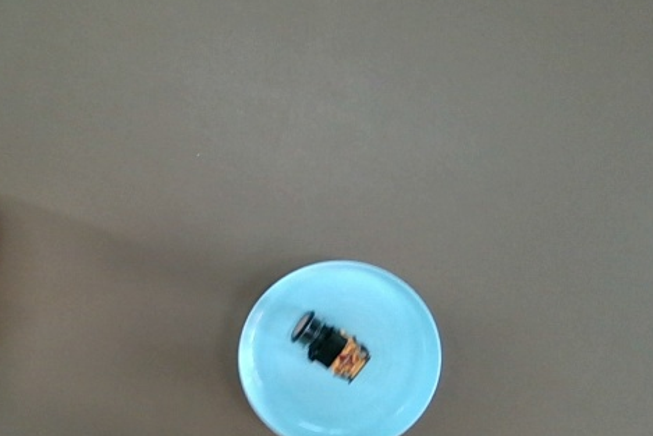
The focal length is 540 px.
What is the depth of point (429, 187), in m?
0.479
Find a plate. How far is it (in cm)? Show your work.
Location: (326, 414)
Edges: (238, 357), (440, 357)
Size in the image = 440 − 238 = 202 px
True size ≈ 18.5 cm
Distance = focal length × true size ÷ size in the image = 540 × 18.5 ÷ 202 = 49.5 cm
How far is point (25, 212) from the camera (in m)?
0.519
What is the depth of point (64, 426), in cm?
55.3
